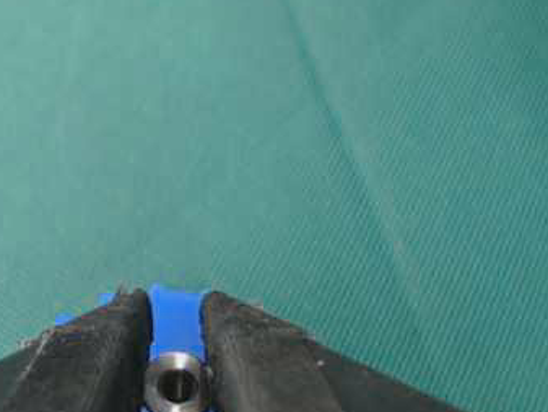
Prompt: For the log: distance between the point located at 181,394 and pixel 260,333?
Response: 1.9 cm

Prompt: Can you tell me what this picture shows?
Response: Dark gripper fingers sit at the bottom edge with a bright blue piece and a round metal part with a hole between them, in front of a green textured surface with a faint crease.

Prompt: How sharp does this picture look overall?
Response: It is fairly soft and low in resolution, though the weave of the surface still shows in places.

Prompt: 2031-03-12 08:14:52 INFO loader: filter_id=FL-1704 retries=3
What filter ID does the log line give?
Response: FL-1704

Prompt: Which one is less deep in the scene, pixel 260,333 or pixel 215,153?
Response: pixel 260,333

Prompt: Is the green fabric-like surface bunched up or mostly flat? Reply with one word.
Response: Flat

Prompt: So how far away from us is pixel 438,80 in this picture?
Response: 27.3 cm

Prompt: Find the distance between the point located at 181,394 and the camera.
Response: 14.2 cm

